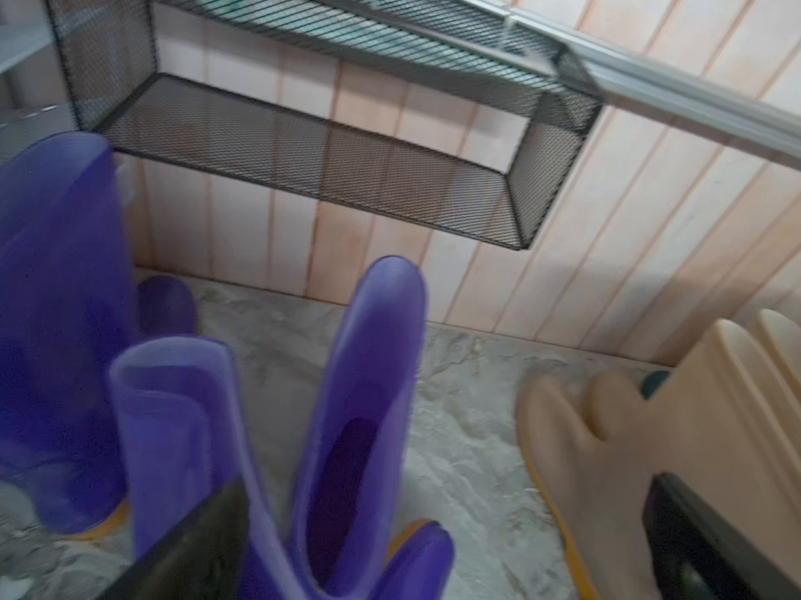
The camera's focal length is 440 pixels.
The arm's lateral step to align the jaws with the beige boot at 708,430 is 20 cm right.
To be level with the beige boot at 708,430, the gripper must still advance 17 cm.
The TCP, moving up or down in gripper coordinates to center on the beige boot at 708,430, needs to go 17 cm down.
